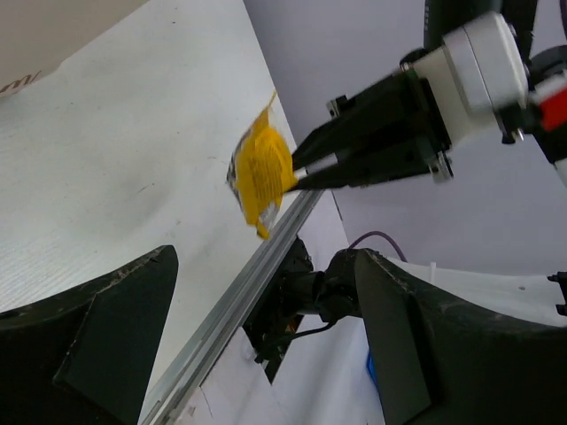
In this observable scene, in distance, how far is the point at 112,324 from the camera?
0.09 meters

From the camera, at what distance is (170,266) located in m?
0.14

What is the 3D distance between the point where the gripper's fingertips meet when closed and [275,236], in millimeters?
388

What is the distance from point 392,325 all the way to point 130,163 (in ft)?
0.97

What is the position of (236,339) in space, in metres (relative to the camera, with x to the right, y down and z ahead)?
(-0.049, 0.151, 0.422)

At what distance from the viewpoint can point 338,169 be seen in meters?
0.24

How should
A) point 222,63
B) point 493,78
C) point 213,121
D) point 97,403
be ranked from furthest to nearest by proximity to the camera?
point 222,63 > point 213,121 > point 493,78 > point 97,403

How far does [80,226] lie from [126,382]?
214 mm

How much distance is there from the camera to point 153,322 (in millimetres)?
123

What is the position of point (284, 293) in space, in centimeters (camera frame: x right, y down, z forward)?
(1.2, 11.2, 50.1)

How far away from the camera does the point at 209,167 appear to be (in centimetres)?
42.4

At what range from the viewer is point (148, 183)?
0.34m

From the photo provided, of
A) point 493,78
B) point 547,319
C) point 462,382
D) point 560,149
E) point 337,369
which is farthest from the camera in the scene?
point 337,369

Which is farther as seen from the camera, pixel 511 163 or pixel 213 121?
pixel 511 163

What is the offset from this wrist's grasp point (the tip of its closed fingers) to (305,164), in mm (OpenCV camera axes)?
(25, -53, 97)

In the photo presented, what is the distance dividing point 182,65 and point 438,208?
522 mm

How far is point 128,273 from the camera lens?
108 millimetres

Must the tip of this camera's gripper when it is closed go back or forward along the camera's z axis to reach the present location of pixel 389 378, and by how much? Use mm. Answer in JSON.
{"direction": "back", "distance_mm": 46}

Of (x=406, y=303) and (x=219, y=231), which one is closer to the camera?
(x=406, y=303)

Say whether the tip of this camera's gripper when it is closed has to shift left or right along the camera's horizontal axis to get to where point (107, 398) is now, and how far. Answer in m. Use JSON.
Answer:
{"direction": "left", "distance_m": 0.040}

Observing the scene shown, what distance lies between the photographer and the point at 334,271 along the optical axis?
1.482 feet

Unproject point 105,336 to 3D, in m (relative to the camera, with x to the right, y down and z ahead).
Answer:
(-0.045, 0.032, 0.090)

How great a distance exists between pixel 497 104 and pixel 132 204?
0.956ft

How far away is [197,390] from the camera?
0.36m

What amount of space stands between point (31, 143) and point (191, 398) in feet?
0.90

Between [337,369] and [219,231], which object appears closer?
[219,231]

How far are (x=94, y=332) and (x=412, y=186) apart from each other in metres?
0.66
